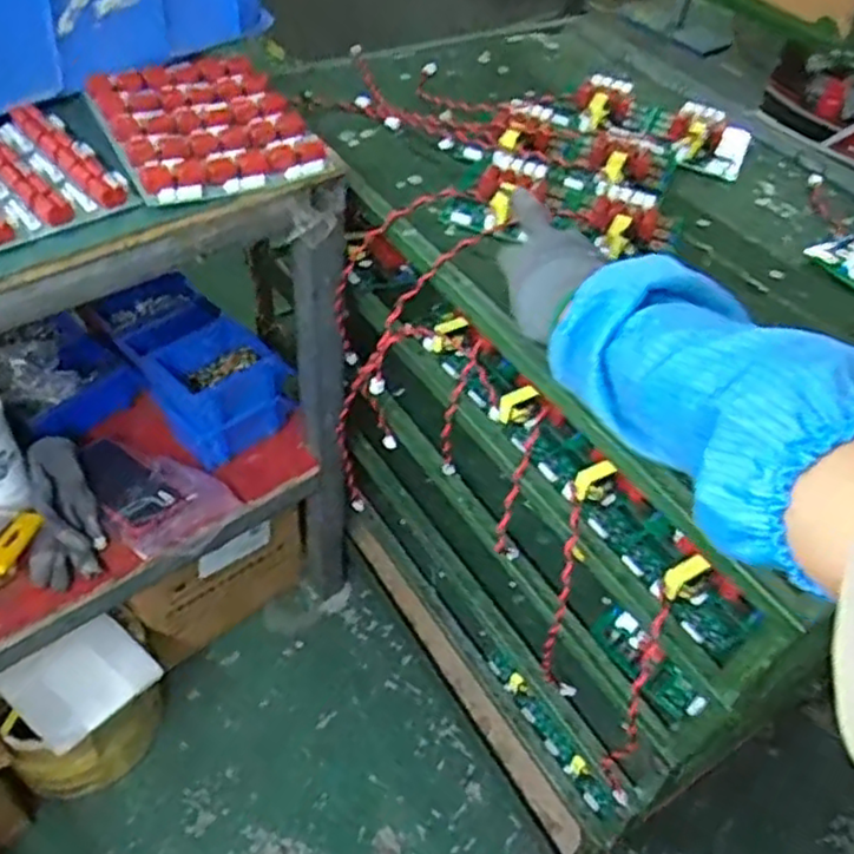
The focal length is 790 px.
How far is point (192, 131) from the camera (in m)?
0.708
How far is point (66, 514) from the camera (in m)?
0.864
